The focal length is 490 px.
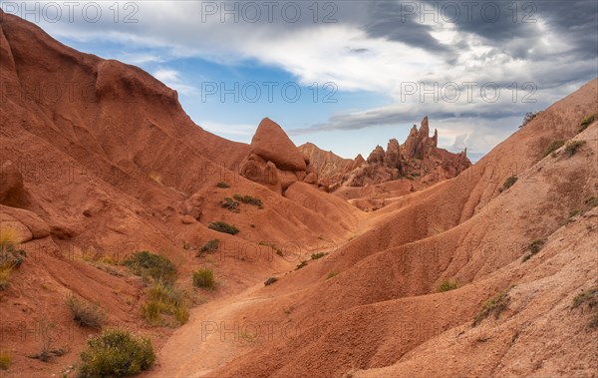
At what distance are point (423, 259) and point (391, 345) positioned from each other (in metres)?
5.34

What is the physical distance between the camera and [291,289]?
53.0 feet

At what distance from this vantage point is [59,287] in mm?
12148

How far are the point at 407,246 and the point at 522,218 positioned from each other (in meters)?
2.98

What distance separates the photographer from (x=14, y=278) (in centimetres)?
1129

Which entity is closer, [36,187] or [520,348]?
[520,348]

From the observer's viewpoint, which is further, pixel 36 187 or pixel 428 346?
pixel 36 187

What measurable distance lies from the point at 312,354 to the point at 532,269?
144 inches

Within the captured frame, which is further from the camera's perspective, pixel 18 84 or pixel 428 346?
pixel 18 84

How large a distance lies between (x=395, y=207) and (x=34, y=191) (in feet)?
108

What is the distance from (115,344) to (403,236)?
33.8 ft

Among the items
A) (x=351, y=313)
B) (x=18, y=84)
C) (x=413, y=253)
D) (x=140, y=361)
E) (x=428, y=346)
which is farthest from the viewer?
(x=18, y=84)

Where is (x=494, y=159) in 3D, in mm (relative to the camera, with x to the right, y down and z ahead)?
(7799, -1191, 19578)

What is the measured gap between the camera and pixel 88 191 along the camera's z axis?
20859 mm

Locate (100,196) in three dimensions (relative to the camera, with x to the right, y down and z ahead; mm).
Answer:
(-8499, 341, 21016)

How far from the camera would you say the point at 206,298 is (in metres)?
17.4

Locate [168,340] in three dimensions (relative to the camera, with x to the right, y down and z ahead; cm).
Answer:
(-329, 384, 1245)

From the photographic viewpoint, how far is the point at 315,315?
11.5m

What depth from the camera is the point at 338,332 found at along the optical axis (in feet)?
25.8

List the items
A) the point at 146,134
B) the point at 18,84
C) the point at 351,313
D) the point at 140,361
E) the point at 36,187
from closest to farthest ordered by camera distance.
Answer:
1. the point at 351,313
2. the point at 140,361
3. the point at 36,187
4. the point at 18,84
5. the point at 146,134

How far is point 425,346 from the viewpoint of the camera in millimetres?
6945

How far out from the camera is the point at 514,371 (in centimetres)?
491

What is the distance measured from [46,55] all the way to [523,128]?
88.0 feet
